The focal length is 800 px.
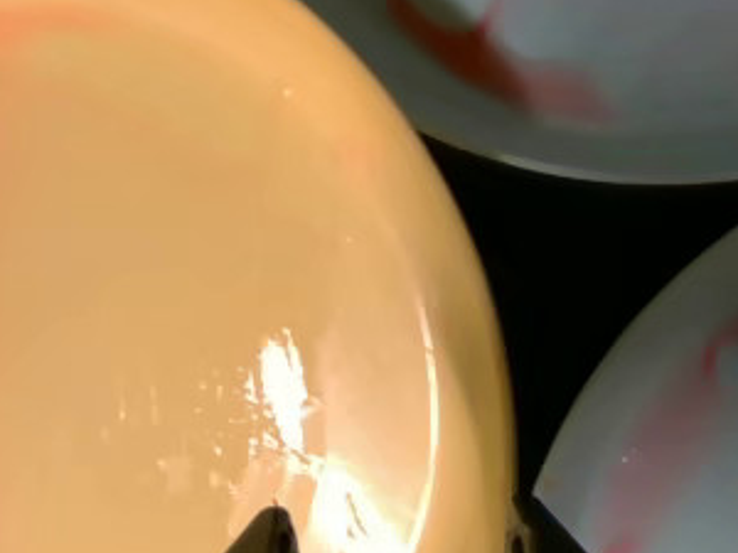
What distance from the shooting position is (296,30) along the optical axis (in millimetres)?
131

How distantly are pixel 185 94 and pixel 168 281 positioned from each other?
0.115 ft

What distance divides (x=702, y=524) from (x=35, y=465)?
0.127 m

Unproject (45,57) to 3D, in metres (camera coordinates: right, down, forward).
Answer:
(-0.062, -0.042, 0.152)

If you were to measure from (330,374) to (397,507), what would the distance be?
2.6 cm

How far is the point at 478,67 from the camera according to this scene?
0.146 meters

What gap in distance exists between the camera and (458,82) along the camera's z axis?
14.6cm

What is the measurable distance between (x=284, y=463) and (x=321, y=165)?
0.179 feet

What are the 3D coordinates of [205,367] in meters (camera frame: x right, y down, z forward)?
(-0.031, 0.017, 0.151)

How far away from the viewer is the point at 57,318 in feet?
0.522

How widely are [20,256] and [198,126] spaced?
0.047 m

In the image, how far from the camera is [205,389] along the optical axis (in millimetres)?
151

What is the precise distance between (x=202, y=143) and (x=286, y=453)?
59 mm

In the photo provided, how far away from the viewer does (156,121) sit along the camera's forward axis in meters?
0.149

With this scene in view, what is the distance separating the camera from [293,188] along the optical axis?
0.142m

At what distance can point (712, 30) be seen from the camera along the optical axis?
0.136m

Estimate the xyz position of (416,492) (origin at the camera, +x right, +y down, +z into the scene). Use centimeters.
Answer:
(0.8, 3.8, 13.9)

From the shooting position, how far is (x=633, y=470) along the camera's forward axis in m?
0.135
